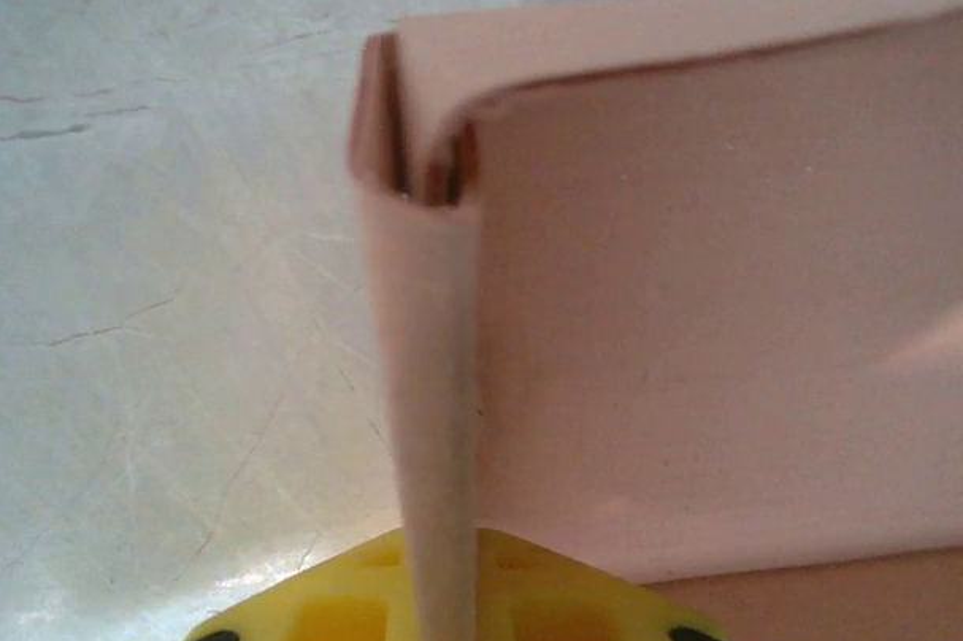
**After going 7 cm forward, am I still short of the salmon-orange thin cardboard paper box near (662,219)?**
nope

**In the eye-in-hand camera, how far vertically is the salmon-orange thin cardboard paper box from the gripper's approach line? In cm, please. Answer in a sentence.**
In the tool frame, the up-or-down offset from the tool line to the salmon-orange thin cardboard paper box is 4.4 cm up.

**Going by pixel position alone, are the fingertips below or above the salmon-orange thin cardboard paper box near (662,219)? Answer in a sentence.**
The fingertips appear below the salmon-orange thin cardboard paper box near (662,219) in the frame.

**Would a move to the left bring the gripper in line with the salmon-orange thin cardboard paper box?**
nope

